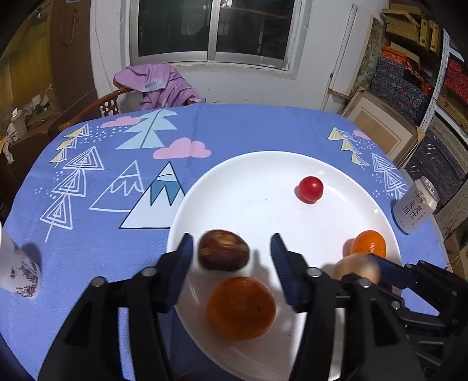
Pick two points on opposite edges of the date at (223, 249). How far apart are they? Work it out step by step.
True span: about 3.4 cm
Edges: (222, 271), (225, 230)
Span in pixels = sqrt((225 - 222)^2 + (271 - 230)^2) = 41 px
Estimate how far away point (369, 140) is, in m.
0.375
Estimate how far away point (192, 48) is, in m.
0.908
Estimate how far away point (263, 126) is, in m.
0.328
